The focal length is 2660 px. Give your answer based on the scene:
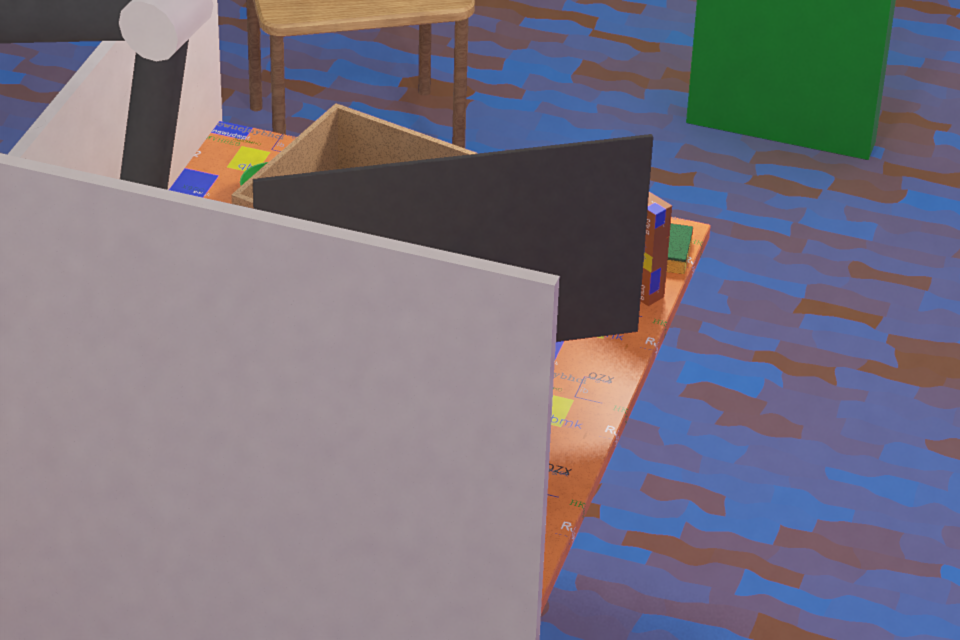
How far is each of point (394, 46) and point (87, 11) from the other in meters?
2.520

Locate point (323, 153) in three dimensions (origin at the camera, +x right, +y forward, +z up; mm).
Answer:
(-254, 4309, 270)

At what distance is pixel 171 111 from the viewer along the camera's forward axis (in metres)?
3.685

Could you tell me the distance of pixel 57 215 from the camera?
3447 mm

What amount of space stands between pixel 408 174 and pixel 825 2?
213.7cm

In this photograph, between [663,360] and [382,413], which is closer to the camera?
[382,413]

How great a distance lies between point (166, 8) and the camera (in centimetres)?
354.3

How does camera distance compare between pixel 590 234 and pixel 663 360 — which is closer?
pixel 590 234

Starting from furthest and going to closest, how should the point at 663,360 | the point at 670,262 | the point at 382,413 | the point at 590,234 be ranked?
the point at 663,360 → the point at 670,262 → the point at 590,234 → the point at 382,413

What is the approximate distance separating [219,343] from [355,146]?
0.903 metres

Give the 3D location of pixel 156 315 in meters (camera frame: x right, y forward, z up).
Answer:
(-0.426, 3.497, 0.006)

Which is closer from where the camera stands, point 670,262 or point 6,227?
point 6,227

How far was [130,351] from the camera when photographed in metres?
3.552

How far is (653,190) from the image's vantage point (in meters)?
5.692

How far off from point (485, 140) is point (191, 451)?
230.6 centimetres

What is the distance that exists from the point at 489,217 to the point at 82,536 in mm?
740

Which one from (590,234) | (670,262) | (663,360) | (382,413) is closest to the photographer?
(382,413)

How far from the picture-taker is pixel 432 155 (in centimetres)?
424.8

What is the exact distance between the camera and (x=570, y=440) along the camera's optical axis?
12.891 feet

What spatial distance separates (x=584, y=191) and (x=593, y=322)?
243 millimetres

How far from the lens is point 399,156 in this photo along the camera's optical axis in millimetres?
4287

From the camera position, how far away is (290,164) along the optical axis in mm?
4221

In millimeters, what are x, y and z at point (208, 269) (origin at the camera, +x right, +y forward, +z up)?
(-349, 3419, 65)
